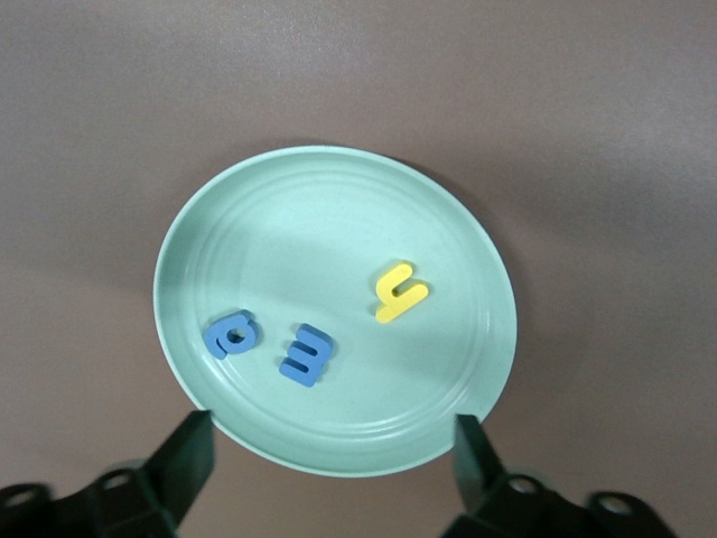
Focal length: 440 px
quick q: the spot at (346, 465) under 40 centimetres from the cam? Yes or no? yes
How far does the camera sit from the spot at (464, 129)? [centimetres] 21.6 centimetres
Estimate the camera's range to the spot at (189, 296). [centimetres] 25.5 centimetres
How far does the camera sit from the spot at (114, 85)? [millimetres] 231 millimetres
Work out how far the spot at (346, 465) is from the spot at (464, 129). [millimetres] 209 millimetres
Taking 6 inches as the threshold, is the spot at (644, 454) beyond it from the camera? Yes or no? yes
